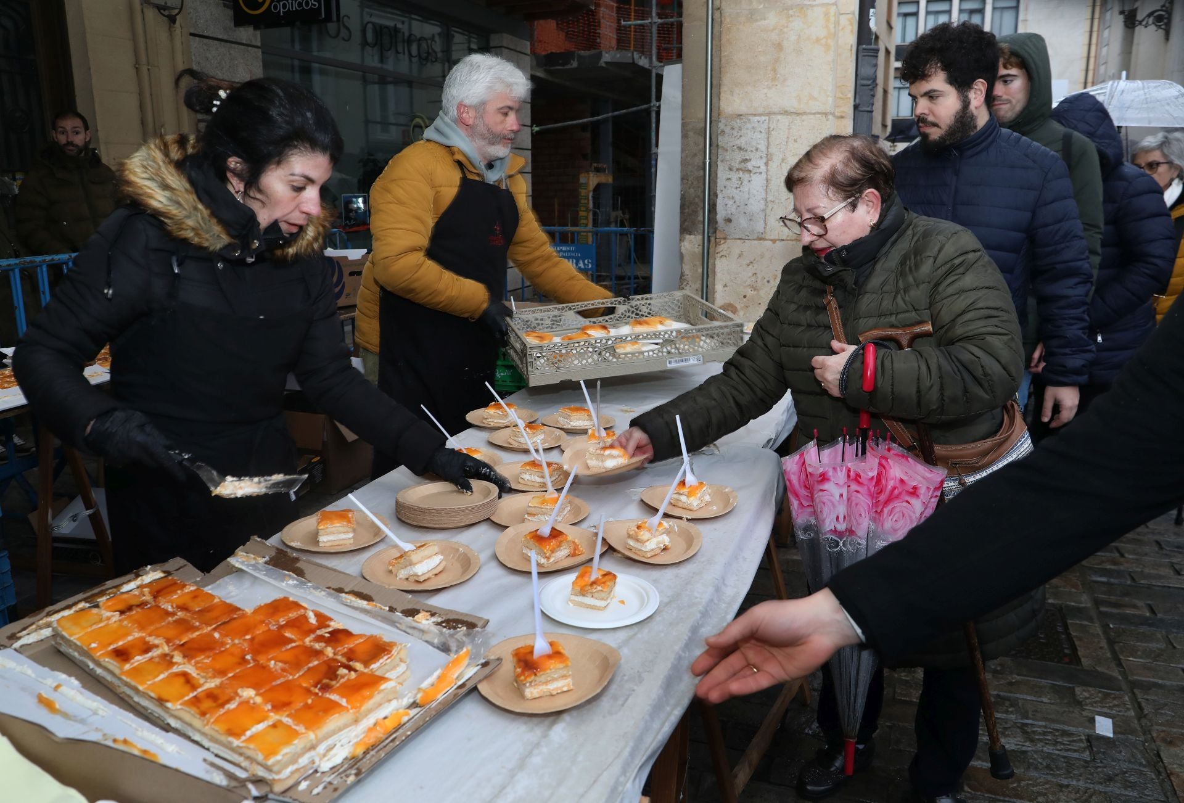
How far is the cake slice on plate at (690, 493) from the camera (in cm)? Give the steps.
Edges: (672, 495), (710, 495)
Real size: about 11.1 cm
Size in pixels = 710 - 672 = 38 px
Focal length: about 840 px
Depth = focal length * real size / size in pixels = 840 * 11.1 / 38 = 245.4 cm
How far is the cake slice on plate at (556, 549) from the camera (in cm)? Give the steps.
Edges: (522, 547), (582, 547)
Real size: about 14.6 cm
Size in pixels = 582 - 522 = 60 px
Depth = focal length * real size / size in pixels = 840 * 14.6 / 60 = 204.4 cm
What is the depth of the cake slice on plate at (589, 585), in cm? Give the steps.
Edges: (571, 584), (614, 594)
Real size: about 9.6 cm
Size in pixels = sqrt((614 - 571)^2 + (594 - 584)^2) = 44 px
Depth = focal length * real size / size in pixels = 840 * 9.6 / 44 = 183.3 cm
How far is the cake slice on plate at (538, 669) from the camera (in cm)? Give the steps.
Edges: (514, 674), (570, 664)
Real size: about 10.2 cm
Size in pixels = sqrt((570 - 514)^2 + (674 - 664)^2) = 57 px
Depth = focal length * real size / size in pixels = 840 * 10.2 / 57 = 150.3 cm
